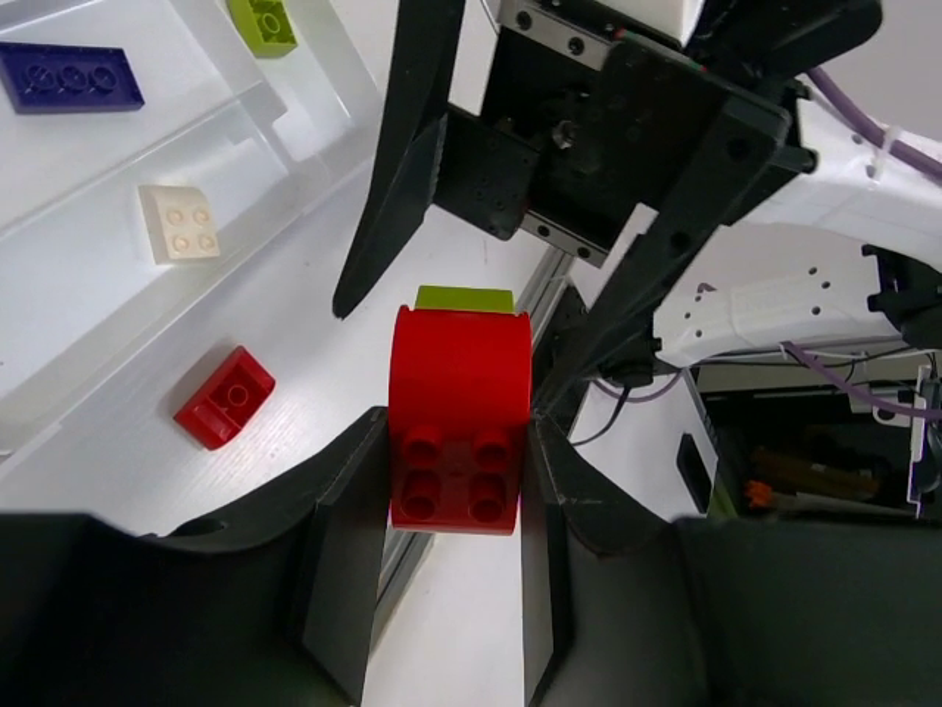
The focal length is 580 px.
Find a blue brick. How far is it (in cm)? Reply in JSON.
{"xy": [47, 77], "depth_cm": 30.1}
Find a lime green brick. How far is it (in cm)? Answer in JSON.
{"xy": [262, 22], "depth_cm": 39.6}
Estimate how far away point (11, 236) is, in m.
0.289
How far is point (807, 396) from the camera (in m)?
3.680
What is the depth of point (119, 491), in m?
0.319
